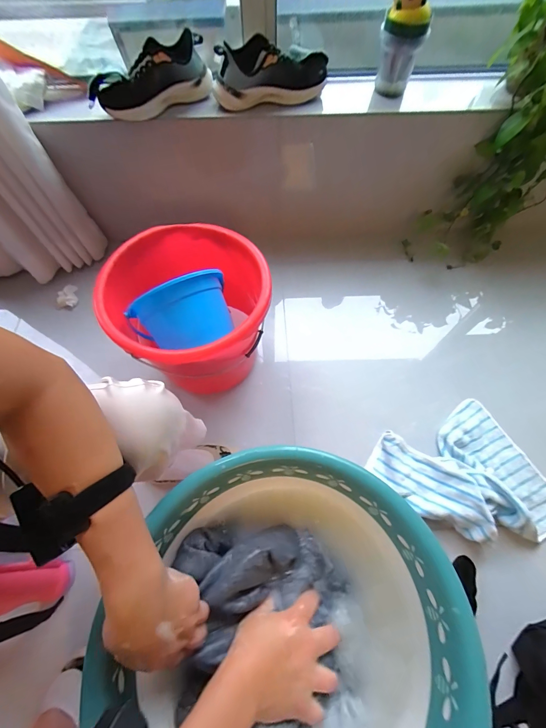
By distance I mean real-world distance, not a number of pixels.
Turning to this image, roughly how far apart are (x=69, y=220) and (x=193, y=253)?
507 millimetres

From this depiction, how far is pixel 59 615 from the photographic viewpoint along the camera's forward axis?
613 millimetres

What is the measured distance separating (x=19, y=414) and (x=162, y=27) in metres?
1.25

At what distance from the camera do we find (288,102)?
780 millimetres

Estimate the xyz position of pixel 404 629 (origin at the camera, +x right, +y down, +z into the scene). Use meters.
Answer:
(0.155, 0.314, 0.364)

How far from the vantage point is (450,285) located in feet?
4.48

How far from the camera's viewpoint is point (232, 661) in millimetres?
317

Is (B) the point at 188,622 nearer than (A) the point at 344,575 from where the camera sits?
Yes

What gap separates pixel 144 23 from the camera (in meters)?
0.93

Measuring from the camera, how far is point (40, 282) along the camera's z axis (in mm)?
979

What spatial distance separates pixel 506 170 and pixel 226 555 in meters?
1.15

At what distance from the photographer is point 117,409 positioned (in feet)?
1.04

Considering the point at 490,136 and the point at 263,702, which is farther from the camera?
the point at 490,136

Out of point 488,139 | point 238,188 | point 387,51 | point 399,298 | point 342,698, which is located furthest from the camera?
point 399,298

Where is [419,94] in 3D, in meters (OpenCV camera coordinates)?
(0.402, -0.738, 0.843)

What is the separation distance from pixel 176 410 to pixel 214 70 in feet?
3.23

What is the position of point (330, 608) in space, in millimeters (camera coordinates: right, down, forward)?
(70, 301, 379)

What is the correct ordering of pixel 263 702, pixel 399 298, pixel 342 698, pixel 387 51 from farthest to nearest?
pixel 399 298 → pixel 387 51 → pixel 342 698 → pixel 263 702

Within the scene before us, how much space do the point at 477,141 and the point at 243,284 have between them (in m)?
0.78

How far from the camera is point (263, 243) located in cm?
115.8

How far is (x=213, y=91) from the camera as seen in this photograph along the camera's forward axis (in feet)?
2.56

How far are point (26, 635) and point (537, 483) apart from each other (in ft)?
3.68

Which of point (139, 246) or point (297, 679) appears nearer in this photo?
point (297, 679)
